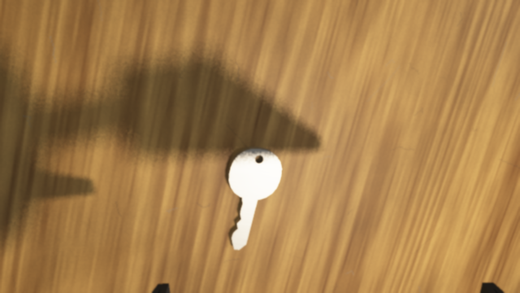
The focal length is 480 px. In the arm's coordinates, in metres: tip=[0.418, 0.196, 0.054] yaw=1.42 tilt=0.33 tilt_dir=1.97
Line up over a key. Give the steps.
Key: pixel (251, 185)
Spot straight below the gripper: (264, 204)
Offset right in the picture: about -0.007 m
Offset up in the picture: about 0.011 m
Picture right, in the arm's axes = (cos(yaw), sin(yaw)) = (cos(1.42), sin(1.42)) = (0.150, 0.989)
Picture up, in the arm's axes = (-sin(yaw), cos(yaw)) = (-0.989, 0.150)
Move = offset right * picture right + offset up * picture up = -0.007 * (0.150, 0.989) + 0.011 * (-0.989, 0.150) = (-0.012, -0.005) m
Goal = tip + move = (0.418, 0.196) + (-0.012, -0.005) = (0.406, 0.191) m
Distance to move = sqrt((-0.012)^2 + (-0.005)^2) = 0.013 m
Lined up before moving (within 0.02 m)? 0.013 < 0.02, so yes
